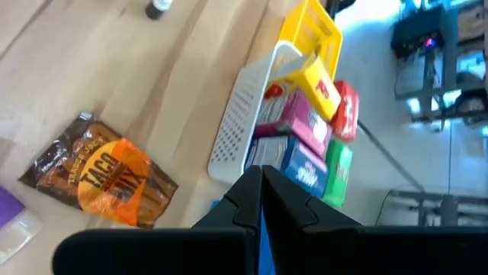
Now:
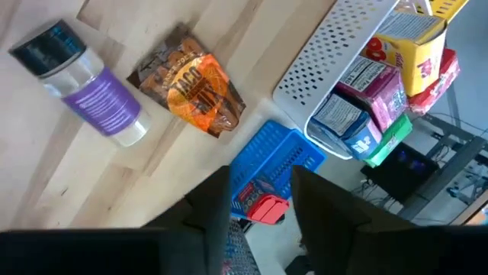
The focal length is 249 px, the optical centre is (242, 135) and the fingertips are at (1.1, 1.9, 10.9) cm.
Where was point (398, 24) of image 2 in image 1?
[285, 67]
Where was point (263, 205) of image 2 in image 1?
out of view
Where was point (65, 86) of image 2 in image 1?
out of view
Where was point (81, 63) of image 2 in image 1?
out of view
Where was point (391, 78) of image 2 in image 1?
[297, 100]
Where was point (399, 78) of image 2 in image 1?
[307, 102]
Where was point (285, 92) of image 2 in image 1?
[217, 161]
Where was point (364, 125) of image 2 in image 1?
[296, 149]
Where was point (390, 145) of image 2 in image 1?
[341, 175]
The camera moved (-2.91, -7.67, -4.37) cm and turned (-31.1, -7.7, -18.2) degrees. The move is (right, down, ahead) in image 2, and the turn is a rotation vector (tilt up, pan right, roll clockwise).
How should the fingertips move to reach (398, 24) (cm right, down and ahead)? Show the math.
Match in image 1: (285, 67)
Lens distortion: small
Corrected for the turn = (285, 67) rotated by (31.1, 7.7, 18.2) degrees = (400, -97)
Disparity in y = -97 - 24 = -121 px
Pixels from centre = -97 - 135 = -232 px
Depth = (focal length × move down - pixels from centre × move ahead) / disparity = (249 × (-7.67) - (-232) × (-4.37)) / (-121) = (-1909.83 - 1013.84) / (-121) = -2923.67 / (-121) = 24.2 cm
Right of the camera ≈ 15.4 cm
Down from the camera ≈ -10.9 cm
From the fingertips = (right, down, depth) - fingertips = (15.4, -10.9, 24.2) - (1.1, 1.9, 10.9) = (14.3, -12.8, 13.3) cm
Would the fingertips close on that exact spot? no
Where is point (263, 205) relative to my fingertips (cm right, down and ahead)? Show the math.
Match in image 1: out of view, so can't triangulate
Estimated depth ≈ 32.9 cm
Right of the camera = (x - centre x) × depth / focal length = (263 - 242) × 32.9 / 249 = 2.8 cm
Down from the camera = (y - centre y) × depth / focal length = (205 - 135) × 32.9 / 249 = 9.2 cm
From the fingertips = (right, down, depth) - fingertips = (2.8, 9.2, 32.9) - (1.1, 1.9, 10.9) = (1.7, 7.3, 22.0) cm
Would the fingertips close on that exact spot? no
